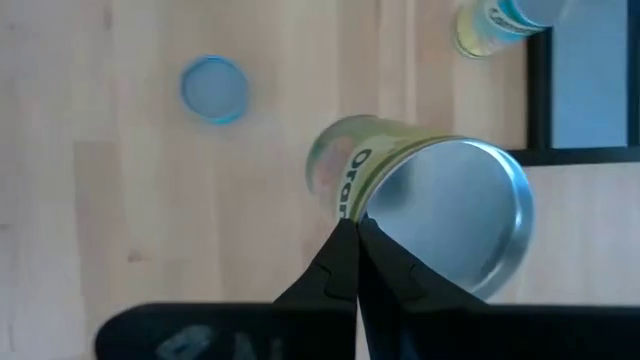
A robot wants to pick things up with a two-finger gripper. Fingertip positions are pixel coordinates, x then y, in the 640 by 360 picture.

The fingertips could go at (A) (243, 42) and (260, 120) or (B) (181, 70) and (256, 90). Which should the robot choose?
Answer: B

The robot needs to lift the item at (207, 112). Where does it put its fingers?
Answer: [[183, 116], [249, 68]]

